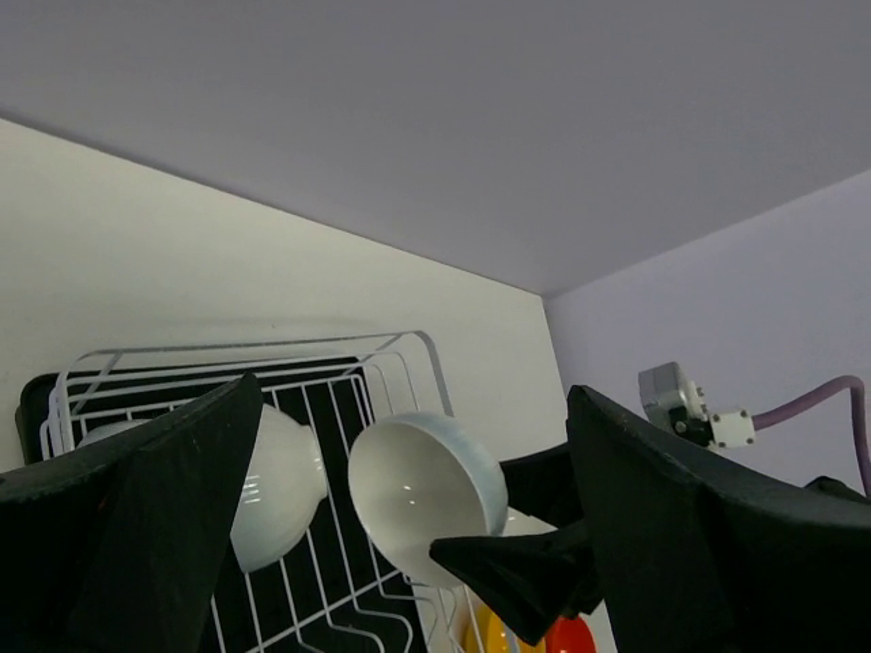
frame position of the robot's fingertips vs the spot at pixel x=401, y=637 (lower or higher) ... higher
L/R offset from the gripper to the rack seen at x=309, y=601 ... 0.095 m left
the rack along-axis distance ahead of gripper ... 0.020 m
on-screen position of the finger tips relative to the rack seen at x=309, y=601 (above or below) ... above
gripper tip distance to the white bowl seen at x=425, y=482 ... 0.229 m
